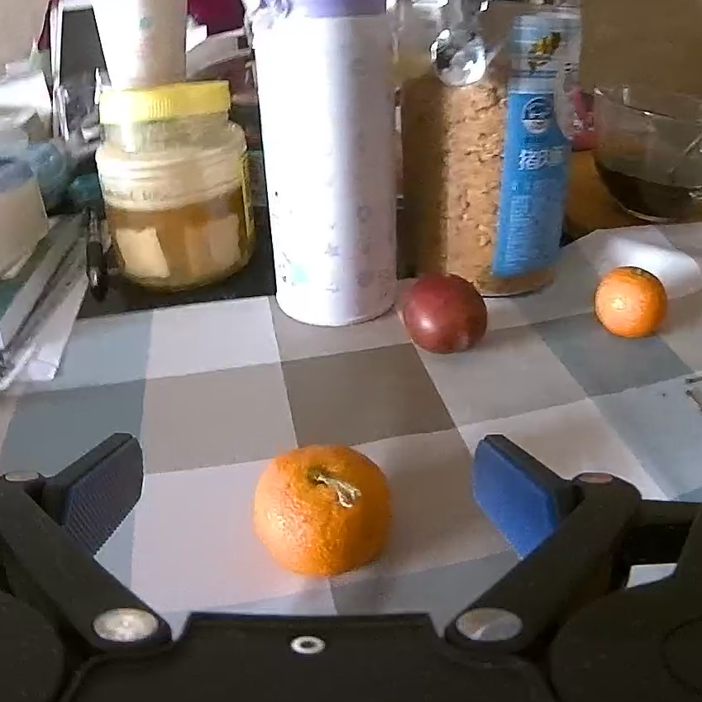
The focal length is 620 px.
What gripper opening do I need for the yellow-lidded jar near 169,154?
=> Around 3.2 in across.
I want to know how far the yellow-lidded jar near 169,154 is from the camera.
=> 12.5 in or so.
